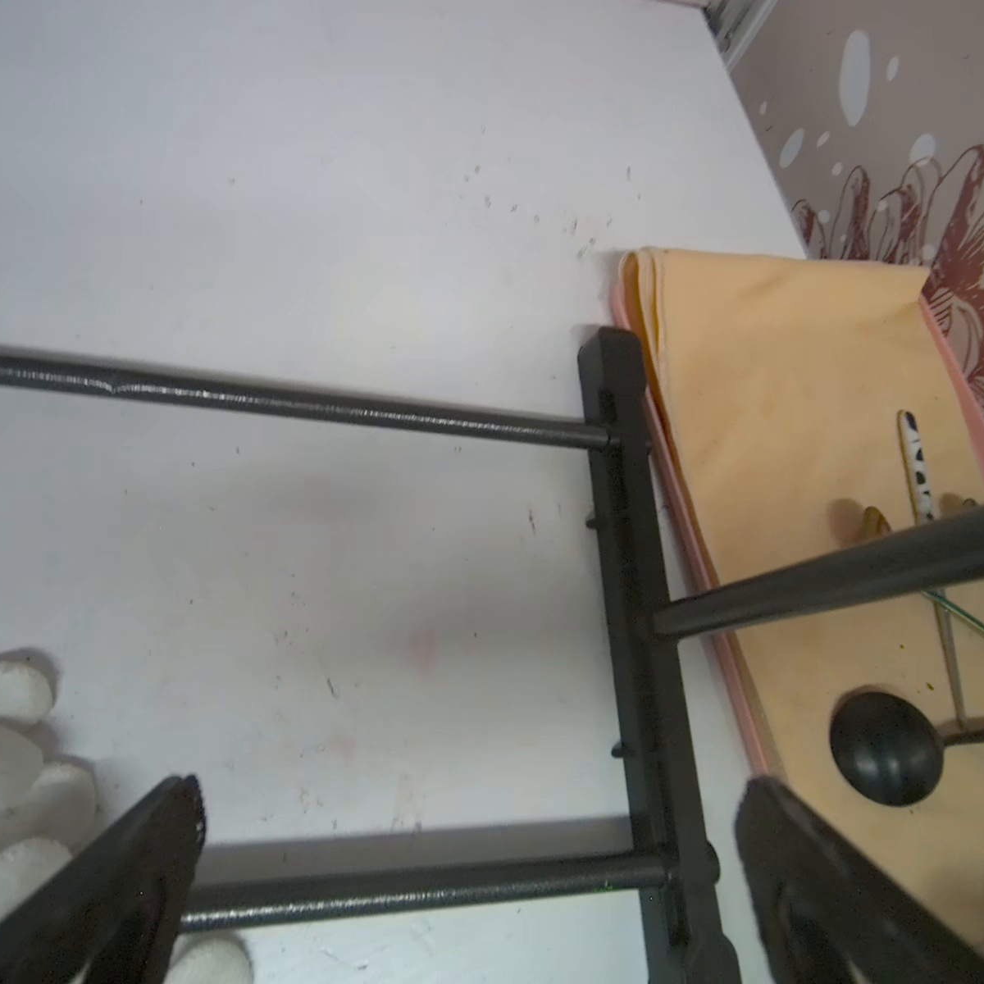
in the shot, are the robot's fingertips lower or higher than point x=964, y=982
higher
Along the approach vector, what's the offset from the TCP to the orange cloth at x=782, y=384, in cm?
approx. 27.8 centimetres
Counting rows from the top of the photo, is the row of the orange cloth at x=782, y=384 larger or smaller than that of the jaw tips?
smaller
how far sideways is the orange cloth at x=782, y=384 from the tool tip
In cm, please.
right by 19.8 centimetres
